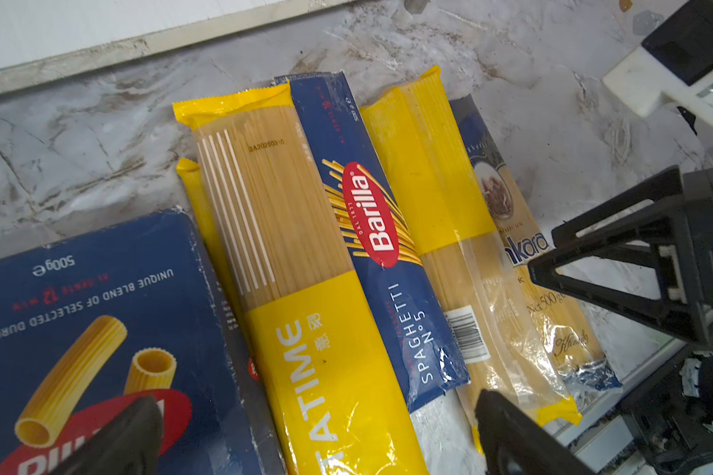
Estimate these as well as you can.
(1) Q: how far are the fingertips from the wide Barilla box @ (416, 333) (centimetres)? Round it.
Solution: 15cm
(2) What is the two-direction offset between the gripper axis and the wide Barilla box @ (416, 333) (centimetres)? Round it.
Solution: right 7cm, down 8cm
